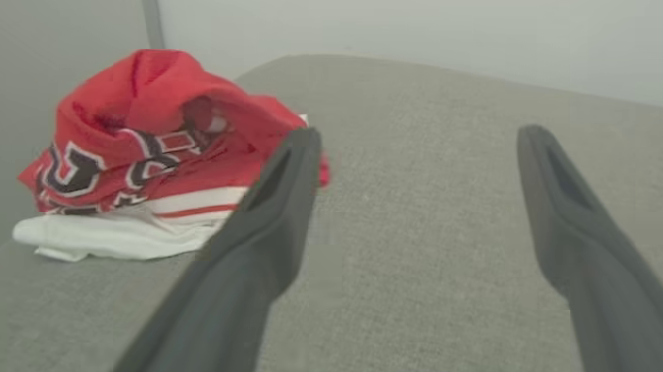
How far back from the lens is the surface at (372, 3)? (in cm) About 69.9 centimetres
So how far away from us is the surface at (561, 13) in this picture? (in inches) About 23.1 inches
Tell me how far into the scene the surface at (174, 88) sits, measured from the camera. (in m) About 0.267 metres
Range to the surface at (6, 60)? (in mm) About 675 millimetres
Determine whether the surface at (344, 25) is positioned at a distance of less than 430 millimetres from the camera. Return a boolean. False
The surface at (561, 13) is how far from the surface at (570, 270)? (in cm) About 62.0 centimetres
